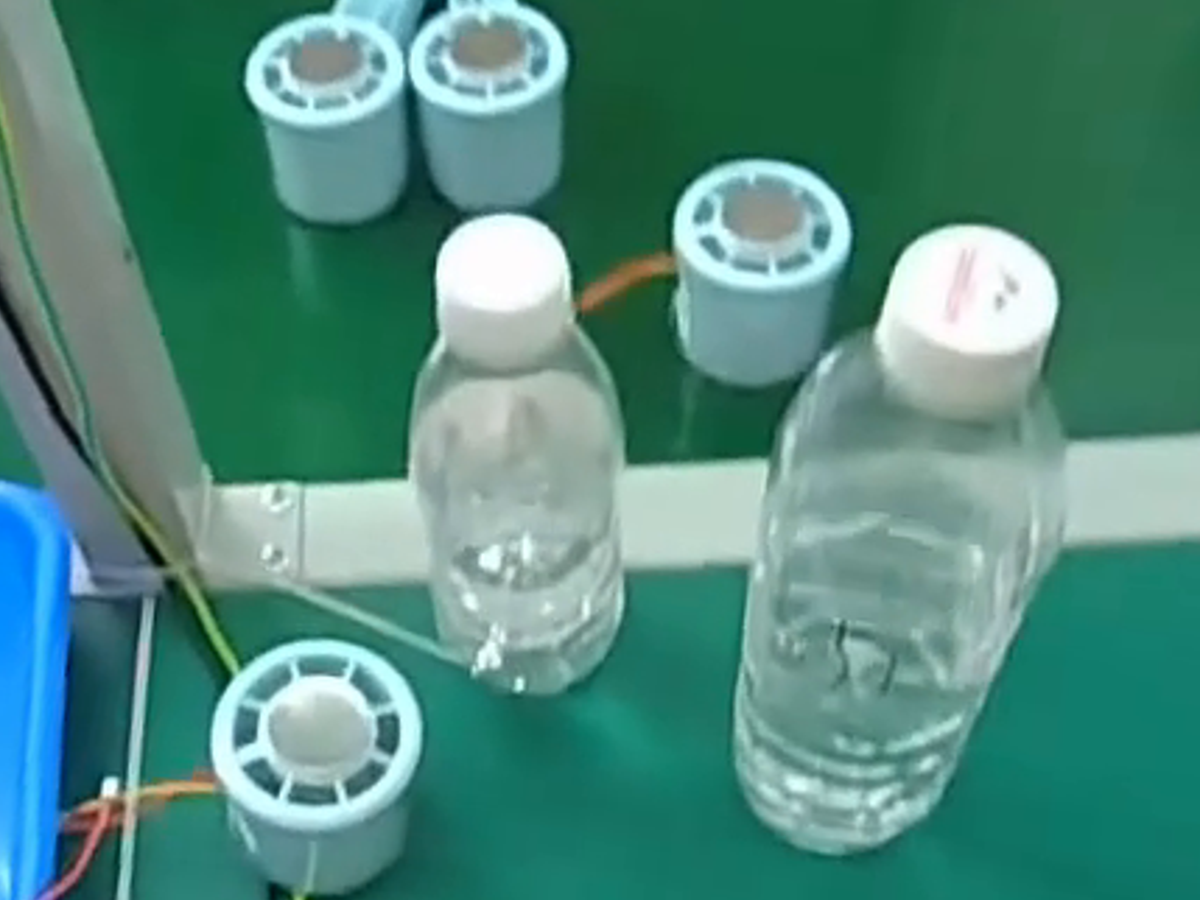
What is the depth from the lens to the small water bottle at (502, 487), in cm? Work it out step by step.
Edges: (518, 215), (514, 695)
Actual span parallel to the image plane ~ 13.8 cm
Span in pixels = sqrt((518 - 514)**2 + (695 - 215)**2) = 480 px
Focal length ~ 1670 px
Distance = focal length * actual span / span in pixels = 1670 * 13.8 / 480 = 48.0 cm
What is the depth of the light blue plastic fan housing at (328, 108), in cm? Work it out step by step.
Edges: (328, 12), (328, 231)
Actual span parallel to the image plane ~ 8.4 cm
Span in pixels = 231 - 12 = 219 px
Distance = focal length * actual span / span in pixels = 1670 * 8.4 / 219 = 64.1 cm
